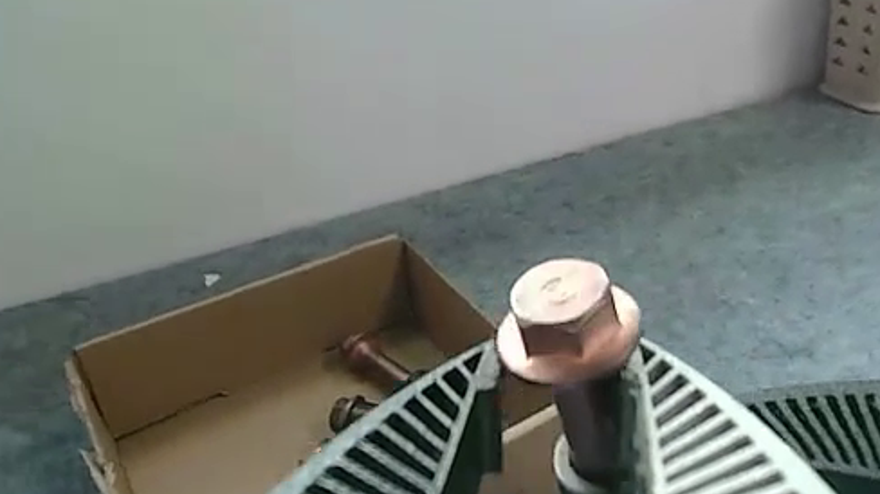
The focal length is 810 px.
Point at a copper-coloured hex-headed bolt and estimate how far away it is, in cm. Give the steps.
Pixel: (561, 311)
Opposite edges: (501, 356), (616, 375)
Size in the image = sqrt((616 - 501)^2 + (375 - 356)^2) = 117 px
True size ≈ 1.7 cm
Distance = focal length * true size / size in the image = 810 * 1.7 / 117 = 11.8 cm
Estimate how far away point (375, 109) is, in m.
0.506
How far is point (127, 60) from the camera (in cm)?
42.6
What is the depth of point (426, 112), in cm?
52.4
